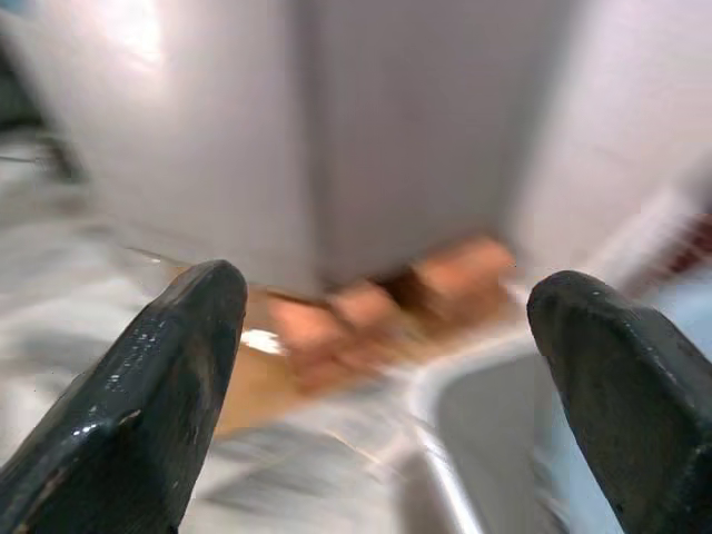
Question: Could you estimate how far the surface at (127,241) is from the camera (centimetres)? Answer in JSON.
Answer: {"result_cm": 90.9}

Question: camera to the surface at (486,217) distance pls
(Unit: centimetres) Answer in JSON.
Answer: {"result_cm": 85.4}

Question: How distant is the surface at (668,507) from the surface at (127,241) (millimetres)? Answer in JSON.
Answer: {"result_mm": 989}

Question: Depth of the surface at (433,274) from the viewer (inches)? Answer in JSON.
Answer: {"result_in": 34.7}

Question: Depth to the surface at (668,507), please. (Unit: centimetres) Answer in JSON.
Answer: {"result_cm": 6.2}

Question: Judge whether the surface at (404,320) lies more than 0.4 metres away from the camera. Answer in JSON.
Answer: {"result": true}

